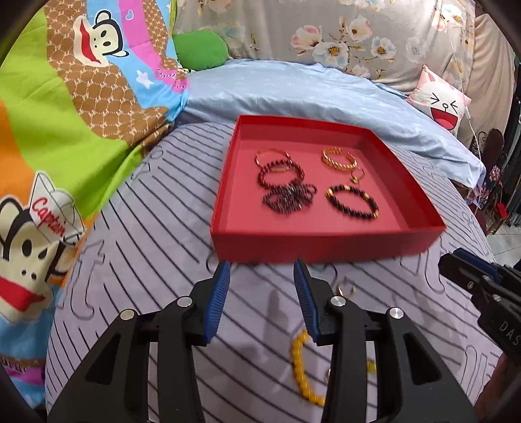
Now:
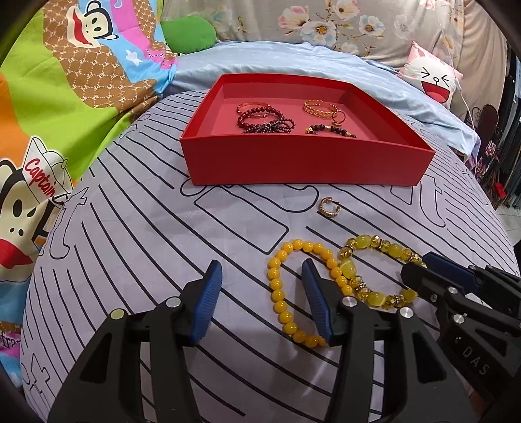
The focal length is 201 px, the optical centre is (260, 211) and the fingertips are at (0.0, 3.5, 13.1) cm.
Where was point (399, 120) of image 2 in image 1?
[413, 180]
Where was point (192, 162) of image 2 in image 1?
[221, 249]
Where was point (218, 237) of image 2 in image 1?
[241, 314]
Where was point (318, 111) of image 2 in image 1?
[337, 163]
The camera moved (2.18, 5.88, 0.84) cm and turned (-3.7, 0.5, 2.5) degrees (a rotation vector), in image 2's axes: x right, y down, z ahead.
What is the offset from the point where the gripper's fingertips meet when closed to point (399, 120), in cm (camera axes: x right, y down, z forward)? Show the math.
Same point in image 1: (413, 180)
Lens distortion: too large to triangulate
Depth by eye ≈ 18.8 cm
Right of the camera ≈ 17.4 cm
Down from the camera ≈ -11.5 cm
From the fingertips = (right, down, depth) - fingertips = (17.4, -11.5, 18.8) - (0.0, 3.5, 13.1) = (17.4, -15.0, 5.7) cm
Between the fingers? no
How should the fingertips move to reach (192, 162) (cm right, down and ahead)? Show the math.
Same point in image 1: (221, 249)
Lens distortion: small
With the camera's turn undone = (221, 249) rotated by (3.7, -0.5, -2.5) degrees = (221, 237)
Disparity in y = 237 - 162 = 75 px
Pixels from centre = 237 - 211 = 26 px
Depth = (focal length · move down - pixels from centre · move ahead) / disparity = (201 · 5.88 - 26 · 0.84) / 75 = (1181.88 - 21.84) / 75 = 1160.04 / 75 = 15.5 cm
Right of the camera ≈ -5.6 cm
Down from the camera ≈ -4.0 cm
From the fingertips = (right, down, depth) - fingertips = (-5.6, -4.0, 15.5) - (0.0, 3.5, 13.1) = (-5.6, -7.5, 2.4) cm
Between the fingers? no
